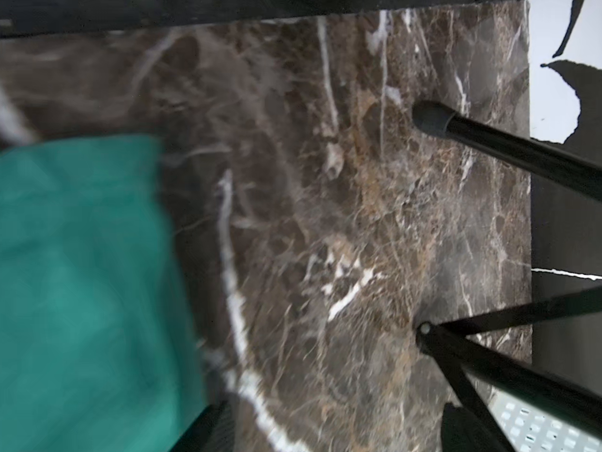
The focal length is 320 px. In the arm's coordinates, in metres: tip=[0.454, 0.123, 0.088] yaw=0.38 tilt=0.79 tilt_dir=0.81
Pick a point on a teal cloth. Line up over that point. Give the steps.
Teal cloth: at (49, 386)
Spot straight below the gripper: (243, 340)
Offset right in the picture ≈ -0.064 m
Offset up in the picture ≈ 0.009 m (measured parallel to the ground, though from here the point appears below the landing spot)
Picture right, in the arm's axes = (cos(yaw), sin(yaw)) = (cos(0.38), sin(0.38)) = (0.929, 0.371)
Picture up, in the arm's axes = (-sin(yaw), cos(yaw)) = (-0.371, 0.929)
Move = offset right * picture right + offset up * picture up = -0.064 * (0.929, 0.371) + 0.009 * (-0.371, 0.929) = (-0.063, -0.015) m
Target = tip + move = (0.454, 0.123) + (-0.063, -0.015) = (0.391, 0.108) m
Distance to move = sqrt((-0.063)^2 + (-0.015)^2) = 0.065 m
Lined up to begin with (within 0.02 m)? 0.065 >= 0.02, so no
